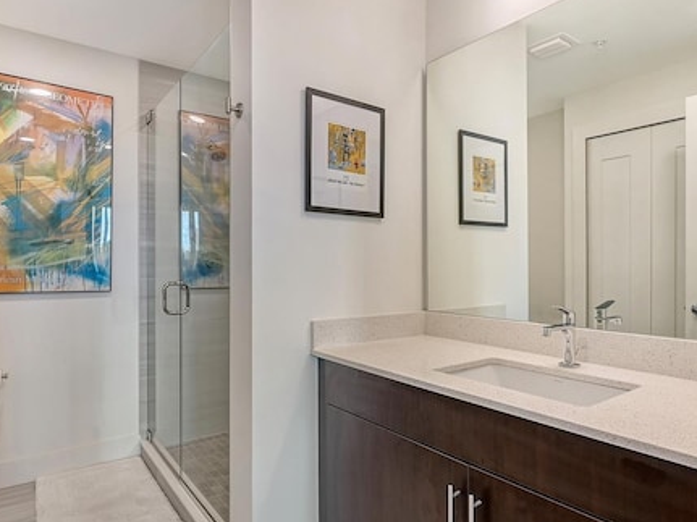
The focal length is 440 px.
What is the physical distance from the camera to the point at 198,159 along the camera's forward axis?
7.76 ft

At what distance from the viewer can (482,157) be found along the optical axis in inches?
74.3

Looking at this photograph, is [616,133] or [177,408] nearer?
[616,133]

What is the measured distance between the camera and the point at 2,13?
89.2 inches

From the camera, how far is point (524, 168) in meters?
1.72

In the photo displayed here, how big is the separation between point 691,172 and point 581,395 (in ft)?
2.40

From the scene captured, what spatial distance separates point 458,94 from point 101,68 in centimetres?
214

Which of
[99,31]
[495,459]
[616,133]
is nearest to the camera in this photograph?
[495,459]

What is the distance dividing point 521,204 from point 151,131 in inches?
88.2

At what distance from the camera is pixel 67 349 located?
2.55 metres

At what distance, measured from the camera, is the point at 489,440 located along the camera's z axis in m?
1.07

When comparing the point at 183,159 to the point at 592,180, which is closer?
the point at 592,180

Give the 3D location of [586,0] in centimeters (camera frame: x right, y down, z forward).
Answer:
(80, -88, 150)

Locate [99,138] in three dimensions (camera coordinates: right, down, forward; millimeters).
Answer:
(-1479, -728, 2648)

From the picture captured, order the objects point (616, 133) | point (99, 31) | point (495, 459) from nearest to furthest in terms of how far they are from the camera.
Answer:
point (495, 459) < point (616, 133) < point (99, 31)

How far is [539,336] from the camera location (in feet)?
5.29

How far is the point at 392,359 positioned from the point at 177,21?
2.06 meters

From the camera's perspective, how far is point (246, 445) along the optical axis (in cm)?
155

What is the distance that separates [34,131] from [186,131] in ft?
2.75

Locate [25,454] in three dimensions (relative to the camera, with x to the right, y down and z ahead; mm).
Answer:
(-1780, 1070, 2415)

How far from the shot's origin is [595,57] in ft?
5.06

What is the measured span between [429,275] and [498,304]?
35 cm

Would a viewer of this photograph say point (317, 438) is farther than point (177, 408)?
No
